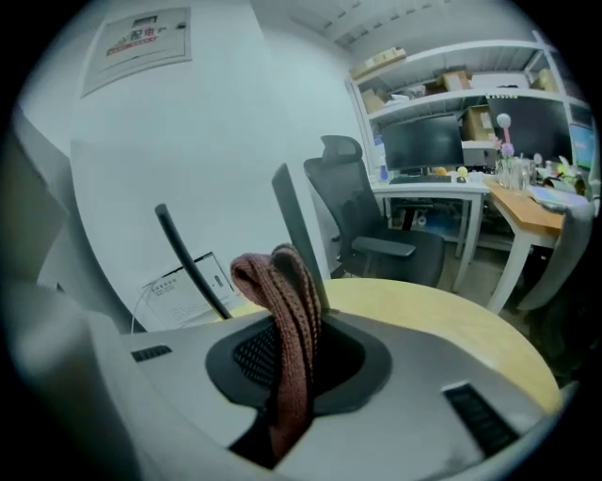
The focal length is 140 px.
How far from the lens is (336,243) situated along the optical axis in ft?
3.791

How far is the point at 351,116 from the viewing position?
113.5 centimetres

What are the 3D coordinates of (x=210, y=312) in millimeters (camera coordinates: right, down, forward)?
(-349, 292, 446)

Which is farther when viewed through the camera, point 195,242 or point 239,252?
point 239,252

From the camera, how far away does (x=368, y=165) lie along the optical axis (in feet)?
4.481

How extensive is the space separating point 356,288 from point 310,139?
99.4 centimetres

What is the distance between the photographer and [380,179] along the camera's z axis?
1.118 metres

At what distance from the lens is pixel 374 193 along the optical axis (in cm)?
92.0

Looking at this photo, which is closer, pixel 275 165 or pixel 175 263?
pixel 175 263

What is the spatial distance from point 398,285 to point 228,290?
523 mm

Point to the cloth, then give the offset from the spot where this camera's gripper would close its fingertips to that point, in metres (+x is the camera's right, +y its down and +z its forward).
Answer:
(288,319), offset (-0.001, -0.002, -0.028)

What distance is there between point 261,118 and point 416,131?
3.546 feet

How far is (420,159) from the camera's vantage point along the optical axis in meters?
0.805

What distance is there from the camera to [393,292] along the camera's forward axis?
212mm

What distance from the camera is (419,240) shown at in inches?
26.86

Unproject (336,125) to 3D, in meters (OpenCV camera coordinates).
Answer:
(0.297, -0.954, 1.016)

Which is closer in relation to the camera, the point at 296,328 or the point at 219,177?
the point at 296,328

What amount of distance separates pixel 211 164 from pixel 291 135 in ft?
1.232
